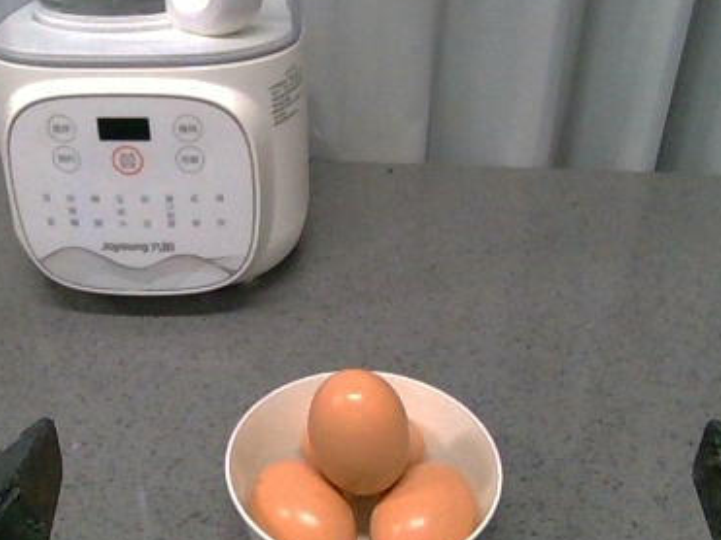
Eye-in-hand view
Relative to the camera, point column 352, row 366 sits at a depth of 470mm.
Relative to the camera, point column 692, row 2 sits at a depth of 684mm.
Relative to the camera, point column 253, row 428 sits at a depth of 362mm.
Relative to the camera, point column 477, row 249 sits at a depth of 606mm.
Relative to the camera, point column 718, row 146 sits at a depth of 760mm.
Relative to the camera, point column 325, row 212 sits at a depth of 656mm.
